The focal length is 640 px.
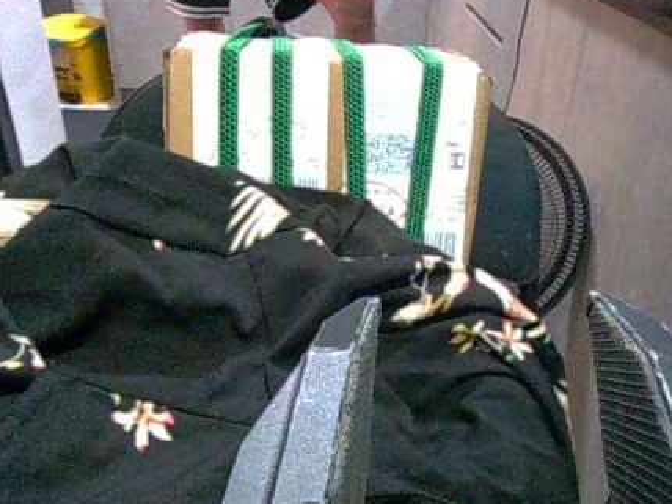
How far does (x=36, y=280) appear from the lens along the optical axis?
1.016ft

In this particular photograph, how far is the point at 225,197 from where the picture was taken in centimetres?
37.8

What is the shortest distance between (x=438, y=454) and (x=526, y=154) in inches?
14.12

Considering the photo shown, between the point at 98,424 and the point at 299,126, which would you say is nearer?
the point at 98,424

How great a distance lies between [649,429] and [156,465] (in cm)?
22.2

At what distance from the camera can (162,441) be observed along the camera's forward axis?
27.5 cm

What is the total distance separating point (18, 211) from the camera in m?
0.324

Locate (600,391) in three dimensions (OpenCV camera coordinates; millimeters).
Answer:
(43, 23, 100)

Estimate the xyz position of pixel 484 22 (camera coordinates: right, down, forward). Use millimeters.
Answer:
(320, -495, 1349)

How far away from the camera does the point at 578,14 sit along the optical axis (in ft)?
2.885

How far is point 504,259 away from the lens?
0.577 meters

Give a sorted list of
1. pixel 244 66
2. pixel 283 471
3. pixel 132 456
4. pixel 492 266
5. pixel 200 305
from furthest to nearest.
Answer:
pixel 492 266
pixel 244 66
pixel 200 305
pixel 132 456
pixel 283 471

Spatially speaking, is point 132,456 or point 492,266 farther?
point 492,266

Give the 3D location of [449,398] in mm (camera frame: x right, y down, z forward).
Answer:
(59, 76, 330)

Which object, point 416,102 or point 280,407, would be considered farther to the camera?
point 416,102

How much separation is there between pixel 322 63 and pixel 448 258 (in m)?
0.175

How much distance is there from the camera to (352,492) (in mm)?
80

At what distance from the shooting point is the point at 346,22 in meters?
1.222

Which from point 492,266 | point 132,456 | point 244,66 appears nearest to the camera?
point 132,456

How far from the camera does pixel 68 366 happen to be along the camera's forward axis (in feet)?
0.996

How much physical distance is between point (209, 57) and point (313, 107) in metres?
0.080

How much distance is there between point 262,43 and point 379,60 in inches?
3.39

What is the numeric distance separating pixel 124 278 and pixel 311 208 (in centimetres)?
16.6
